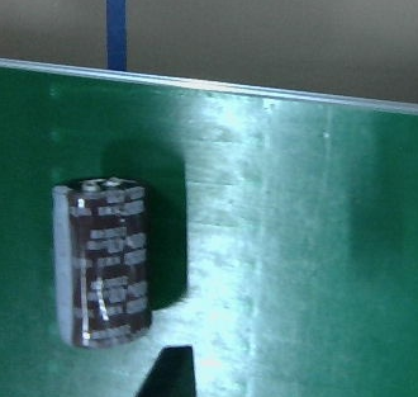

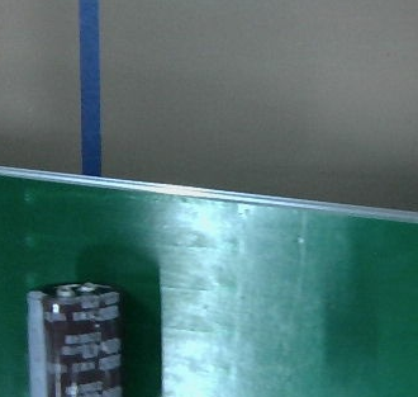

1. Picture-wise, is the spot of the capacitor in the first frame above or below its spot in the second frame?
above
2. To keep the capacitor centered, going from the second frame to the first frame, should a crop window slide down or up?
up
